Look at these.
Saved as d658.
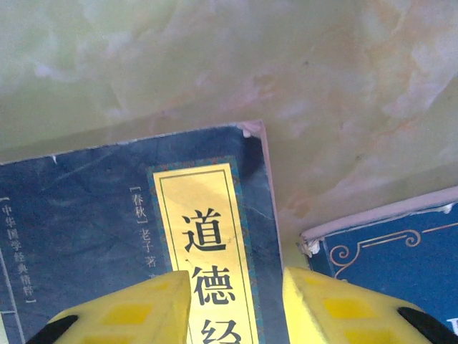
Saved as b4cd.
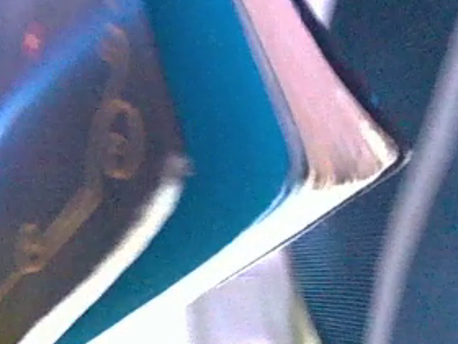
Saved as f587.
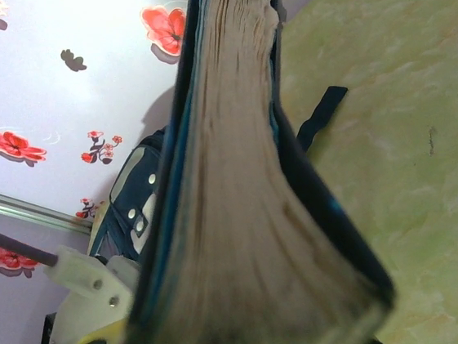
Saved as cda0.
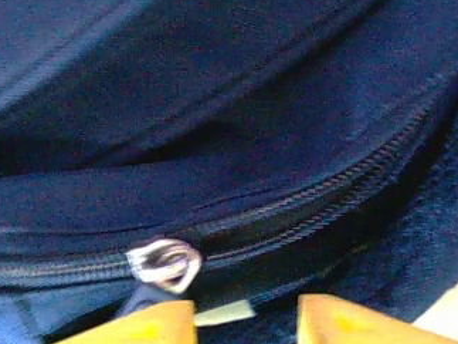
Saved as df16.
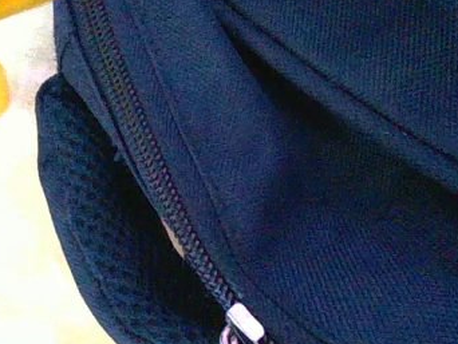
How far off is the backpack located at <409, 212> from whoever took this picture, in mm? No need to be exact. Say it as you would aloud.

One hundred two millimetres.

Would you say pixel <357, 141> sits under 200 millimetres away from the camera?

Yes.

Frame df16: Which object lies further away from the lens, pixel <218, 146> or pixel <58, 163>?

Pixel <58, 163>.

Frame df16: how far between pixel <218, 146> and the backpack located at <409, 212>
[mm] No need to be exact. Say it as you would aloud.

Thirty-nine millimetres.

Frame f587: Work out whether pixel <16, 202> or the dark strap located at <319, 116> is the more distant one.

Pixel <16, 202>.

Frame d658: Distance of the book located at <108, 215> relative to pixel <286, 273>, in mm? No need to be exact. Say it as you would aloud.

Seventy-two millimetres.

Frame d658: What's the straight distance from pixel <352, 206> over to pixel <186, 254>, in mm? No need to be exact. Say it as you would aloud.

Sixty-eight millimetres.

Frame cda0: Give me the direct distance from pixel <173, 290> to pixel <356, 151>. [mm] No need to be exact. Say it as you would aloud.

Fifty-two millimetres.

